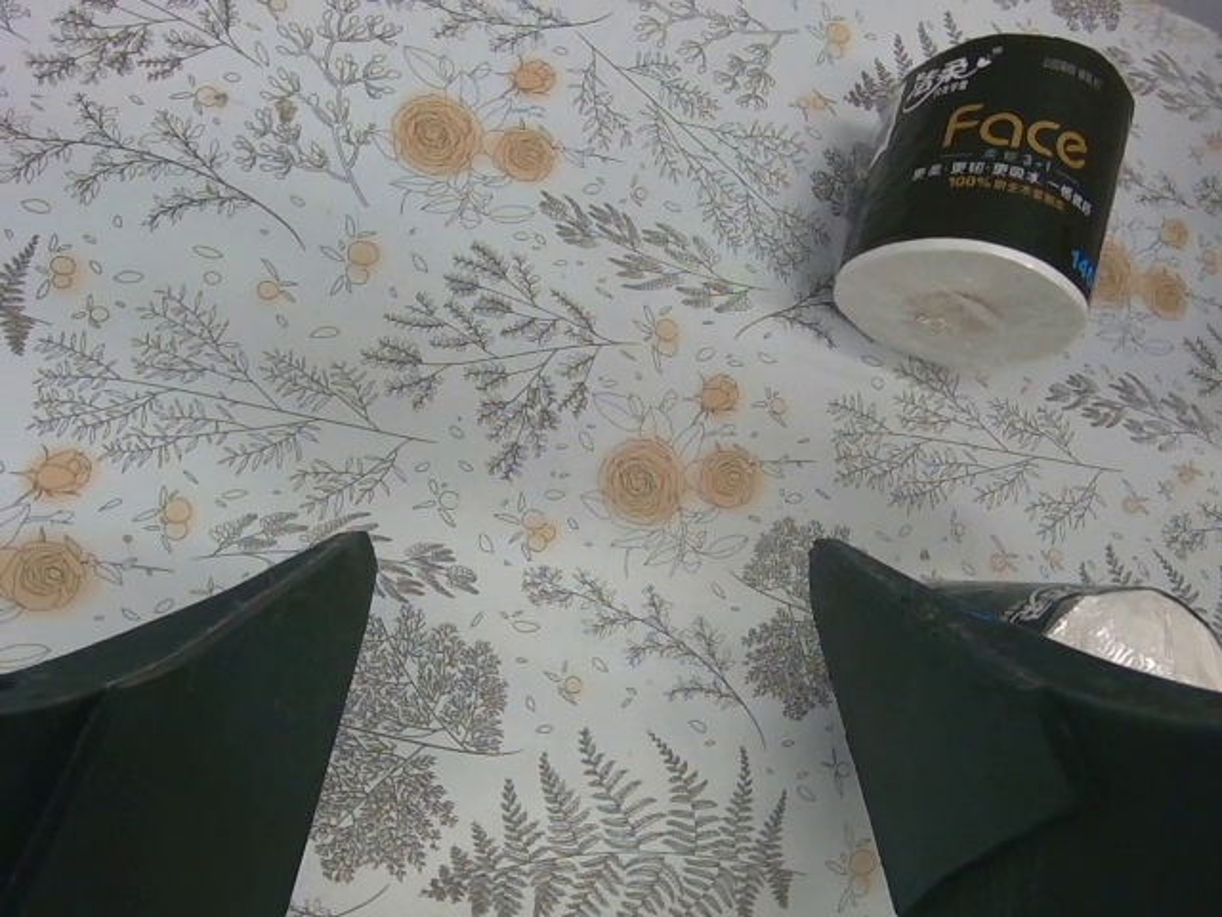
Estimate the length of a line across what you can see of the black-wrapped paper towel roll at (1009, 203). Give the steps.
Actual size ≈ 9.6 cm
Endpoints: (870, 165), (1104, 230)
Apparent size = √((1104 − 870)² + (230 − 165)²) = 243 px
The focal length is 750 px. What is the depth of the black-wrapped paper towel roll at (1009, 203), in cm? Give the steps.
Depth = focal length × actual size / apparent size = 750 × 9.6 / 243 = 29.6 cm
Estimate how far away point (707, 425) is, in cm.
34.6
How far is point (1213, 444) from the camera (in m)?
0.405
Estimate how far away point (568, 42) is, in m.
0.357
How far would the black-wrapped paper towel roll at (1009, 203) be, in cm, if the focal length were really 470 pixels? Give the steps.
Depth = focal length × actual size / apparent size = 470 × 9.6 / 243 = 18.6 cm
